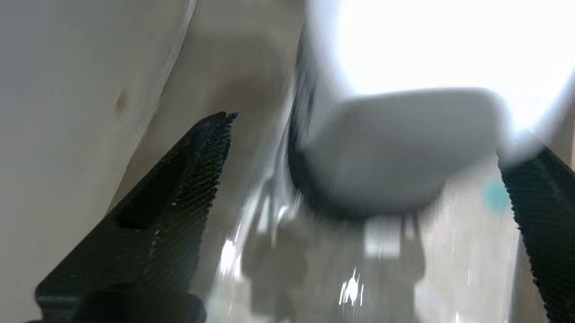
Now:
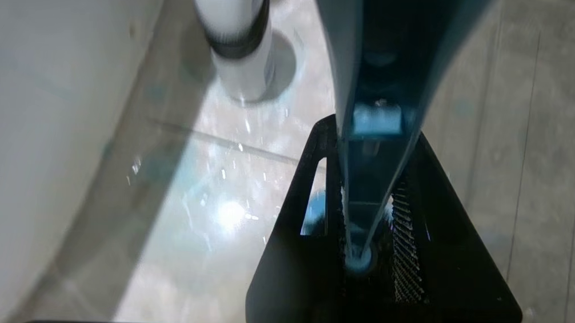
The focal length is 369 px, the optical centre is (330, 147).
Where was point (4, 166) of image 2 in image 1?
out of view
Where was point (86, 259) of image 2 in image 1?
out of view
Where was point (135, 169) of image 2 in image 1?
out of view
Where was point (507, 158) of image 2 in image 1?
out of view
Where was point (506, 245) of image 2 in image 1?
out of view
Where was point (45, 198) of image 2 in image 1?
out of view
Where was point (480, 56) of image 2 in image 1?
out of view
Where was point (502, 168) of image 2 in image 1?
out of view
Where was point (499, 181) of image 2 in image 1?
out of view
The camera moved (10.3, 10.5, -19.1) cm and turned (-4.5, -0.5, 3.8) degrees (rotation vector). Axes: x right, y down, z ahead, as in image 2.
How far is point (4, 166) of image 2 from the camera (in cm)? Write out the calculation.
Same point in image 1: out of view, so can't triangulate
Estimated depth ~ 30.5 cm
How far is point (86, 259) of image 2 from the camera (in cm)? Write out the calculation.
Same point in image 1: out of view, so can't triangulate
Estimated depth ~ 40.6 cm
